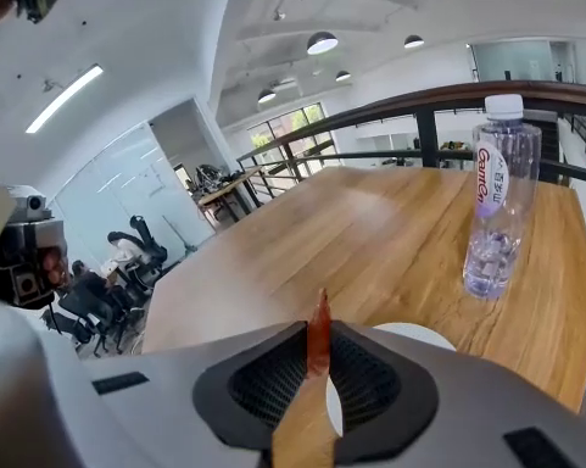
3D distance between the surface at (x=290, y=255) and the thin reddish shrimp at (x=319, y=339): 0.34 metres
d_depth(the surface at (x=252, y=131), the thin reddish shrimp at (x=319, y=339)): 5.62 metres
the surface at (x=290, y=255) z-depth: 0.43 metres
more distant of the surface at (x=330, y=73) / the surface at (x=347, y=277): The surface at (x=330, y=73)
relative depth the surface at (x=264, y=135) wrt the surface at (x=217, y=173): 3.67 metres
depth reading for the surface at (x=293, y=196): 0.76 metres
